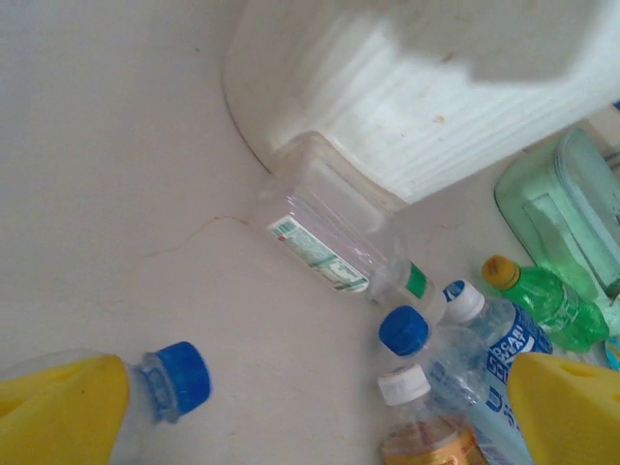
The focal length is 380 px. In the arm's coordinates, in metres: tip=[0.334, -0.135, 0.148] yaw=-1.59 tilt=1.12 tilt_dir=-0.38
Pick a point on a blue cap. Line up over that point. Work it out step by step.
Blue cap: at (403, 329)
Going straight down, the gripper lands at: (187, 411)
Offset right in the image ~ 0.139 m
Offset up in the image ~ 0.059 m
Image right, in the arm's axes = (cos(yaw), sin(yaw)) = (cos(-1.59), sin(-1.59)) = (-0.019, -1.000)
Image up, in the arm's axes = (-sin(yaw), cos(yaw)) = (1.000, -0.019)
Move = offset right * image right + offset up * image up = 0.139 * (-0.019, -1.000) + 0.059 * (1.000, -0.019) = (0.056, -0.140) m
New position = tip + move = (0.334, -0.135) + (0.056, -0.140) = (0.390, -0.275) m
Length of the move = sqrt(0.056**2 + (-0.140)**2) = 0.151 m
Lined up already (within 0.02 m)? 0.151 >= 0.02, so no
